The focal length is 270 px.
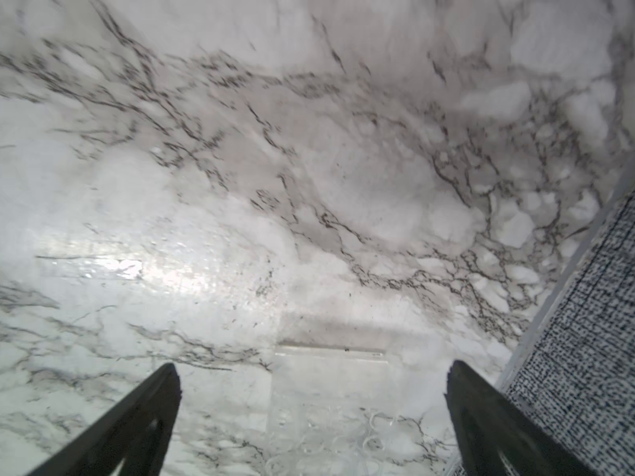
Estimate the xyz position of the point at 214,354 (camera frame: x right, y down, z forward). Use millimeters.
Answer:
(-68, 71, 175)

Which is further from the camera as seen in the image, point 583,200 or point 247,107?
point 583,200

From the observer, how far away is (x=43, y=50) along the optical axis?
0.119 metres

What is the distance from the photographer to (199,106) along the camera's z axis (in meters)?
0.133

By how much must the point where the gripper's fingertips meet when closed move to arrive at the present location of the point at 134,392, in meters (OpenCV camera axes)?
(-0.050, -0.004, -0.017)

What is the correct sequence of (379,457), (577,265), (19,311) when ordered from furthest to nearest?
1. (379,457)
2. (577,265)
3. (19,311)

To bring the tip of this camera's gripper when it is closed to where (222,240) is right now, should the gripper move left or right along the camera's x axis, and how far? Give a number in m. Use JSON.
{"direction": "left", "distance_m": 0.051}

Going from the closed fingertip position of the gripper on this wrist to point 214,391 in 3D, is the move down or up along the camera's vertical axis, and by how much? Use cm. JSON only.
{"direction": "down", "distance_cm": 5.1}

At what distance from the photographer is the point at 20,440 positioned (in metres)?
0.180

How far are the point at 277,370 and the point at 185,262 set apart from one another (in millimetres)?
91

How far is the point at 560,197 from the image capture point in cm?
16.6

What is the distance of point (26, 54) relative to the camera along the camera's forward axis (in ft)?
0.391

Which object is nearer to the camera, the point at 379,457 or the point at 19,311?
the point at 19,311

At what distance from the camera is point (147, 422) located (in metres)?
0.078

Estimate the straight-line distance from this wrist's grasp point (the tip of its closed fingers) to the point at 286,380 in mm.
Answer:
102

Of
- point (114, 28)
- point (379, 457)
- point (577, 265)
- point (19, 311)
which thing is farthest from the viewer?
point (379, 457)

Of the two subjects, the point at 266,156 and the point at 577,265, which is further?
the point at 577,265

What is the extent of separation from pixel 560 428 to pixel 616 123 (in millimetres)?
213

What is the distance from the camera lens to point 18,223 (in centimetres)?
14.0

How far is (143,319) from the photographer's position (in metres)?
0.163

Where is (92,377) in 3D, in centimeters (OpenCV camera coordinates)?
(-14.7, 8.5, 17.1)

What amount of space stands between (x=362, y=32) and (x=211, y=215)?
0.392ft

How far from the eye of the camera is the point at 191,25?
0.401 feet

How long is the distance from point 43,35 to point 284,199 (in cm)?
13.4

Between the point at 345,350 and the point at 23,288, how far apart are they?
19.8cm

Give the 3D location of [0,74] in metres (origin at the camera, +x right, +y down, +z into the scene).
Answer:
(-0.153, -0.074, 0.120)

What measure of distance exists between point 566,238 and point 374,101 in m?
0.149
